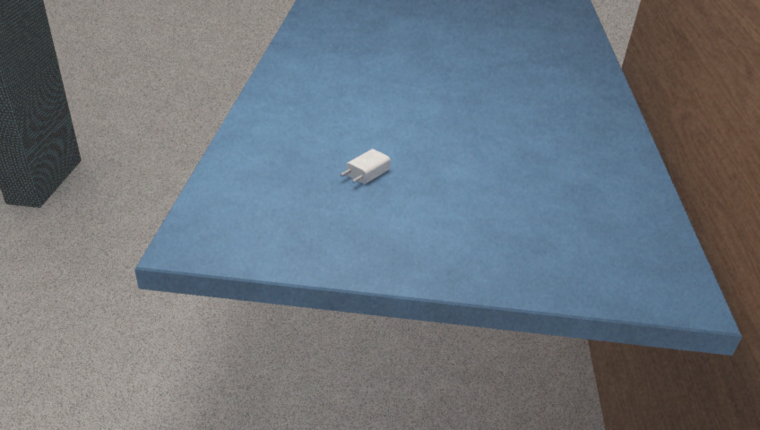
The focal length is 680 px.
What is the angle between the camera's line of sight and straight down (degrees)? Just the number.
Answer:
54
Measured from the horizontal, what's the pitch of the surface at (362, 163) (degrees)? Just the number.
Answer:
1
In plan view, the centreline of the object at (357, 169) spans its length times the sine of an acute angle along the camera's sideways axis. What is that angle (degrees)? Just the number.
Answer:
38
